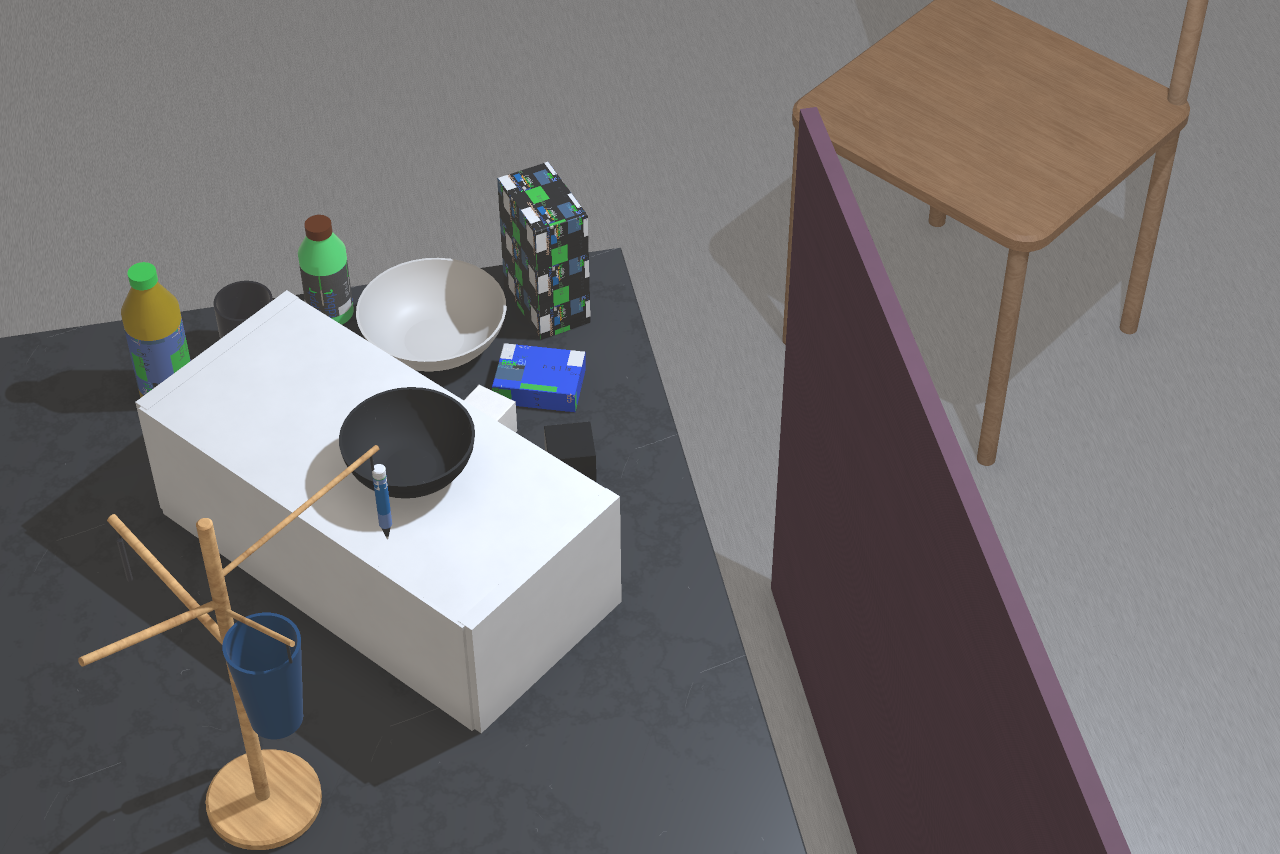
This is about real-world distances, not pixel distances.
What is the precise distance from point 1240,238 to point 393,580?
2.08 meters

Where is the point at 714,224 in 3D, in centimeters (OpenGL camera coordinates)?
(12.4, 33.7, -379.9)

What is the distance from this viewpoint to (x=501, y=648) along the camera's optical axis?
7.138ft

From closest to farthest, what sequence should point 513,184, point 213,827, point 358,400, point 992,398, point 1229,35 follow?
point 213,827
point 358,400
point 513,184
point 992,398
point 1229,35

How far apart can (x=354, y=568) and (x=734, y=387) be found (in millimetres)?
1426

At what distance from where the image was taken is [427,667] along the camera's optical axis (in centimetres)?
221.3

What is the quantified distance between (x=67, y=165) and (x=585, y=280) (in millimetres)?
1647

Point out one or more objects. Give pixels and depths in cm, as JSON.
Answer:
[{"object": "bowl", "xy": [409, 439], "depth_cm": 226.8}, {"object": "bottle", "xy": [325, 270], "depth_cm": 255.5}]

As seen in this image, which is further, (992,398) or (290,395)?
(992,398)

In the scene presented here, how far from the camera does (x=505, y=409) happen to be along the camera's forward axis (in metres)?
2.46

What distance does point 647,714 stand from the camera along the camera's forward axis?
224.3 cm

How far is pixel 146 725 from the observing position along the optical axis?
7.336ft

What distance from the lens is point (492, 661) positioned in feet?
7.13

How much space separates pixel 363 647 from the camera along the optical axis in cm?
228.5

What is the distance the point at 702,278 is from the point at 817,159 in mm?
1131

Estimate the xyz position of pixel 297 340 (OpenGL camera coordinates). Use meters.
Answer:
(-0.356, 0.090, -2.373)

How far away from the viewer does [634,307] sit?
2.64 meters
